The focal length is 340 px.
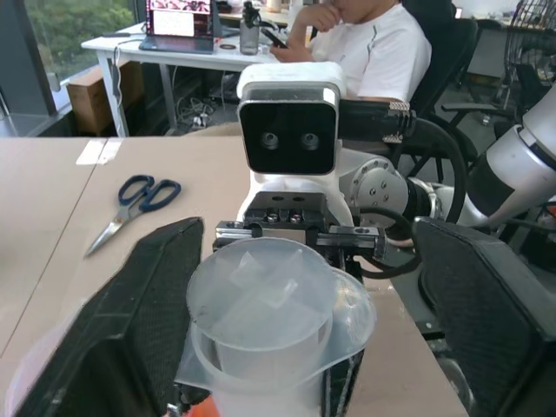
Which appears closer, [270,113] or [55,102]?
[270,113]

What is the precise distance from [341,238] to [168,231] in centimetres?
8.7

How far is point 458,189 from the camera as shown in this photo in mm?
257

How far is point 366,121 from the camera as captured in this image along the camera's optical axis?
160 mm

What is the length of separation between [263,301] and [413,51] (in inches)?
40.75

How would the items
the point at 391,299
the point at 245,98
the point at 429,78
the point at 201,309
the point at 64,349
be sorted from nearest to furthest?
1. the point at 64,349
2. the point at 201,309
3. the point at 245,98
4. the point at 391,299
5. the point at 429,78

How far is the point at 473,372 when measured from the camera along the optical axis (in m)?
0.073

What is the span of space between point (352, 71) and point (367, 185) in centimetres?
85.5

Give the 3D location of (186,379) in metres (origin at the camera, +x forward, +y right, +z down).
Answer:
(0.090, -0.024, 0.045)

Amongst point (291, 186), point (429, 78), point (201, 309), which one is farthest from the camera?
point (429, 78)

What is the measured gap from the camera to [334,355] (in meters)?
0.091

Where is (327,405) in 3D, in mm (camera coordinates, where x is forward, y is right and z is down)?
(101, 15, 59)

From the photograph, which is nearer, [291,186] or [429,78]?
[291,186]

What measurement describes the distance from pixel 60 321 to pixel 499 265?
371 mm

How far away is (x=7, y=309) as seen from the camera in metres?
0.328

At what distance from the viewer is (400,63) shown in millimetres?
945

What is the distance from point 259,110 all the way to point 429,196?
0.225 metres

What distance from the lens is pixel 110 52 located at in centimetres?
135.0

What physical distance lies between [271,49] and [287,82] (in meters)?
0.971

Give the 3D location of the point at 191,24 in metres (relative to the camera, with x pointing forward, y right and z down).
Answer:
(1.511, -0.389, -0.824)

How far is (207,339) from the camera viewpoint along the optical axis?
0.088 meters

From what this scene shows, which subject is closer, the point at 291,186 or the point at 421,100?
the point at 291,186

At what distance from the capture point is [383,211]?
10.88 inches
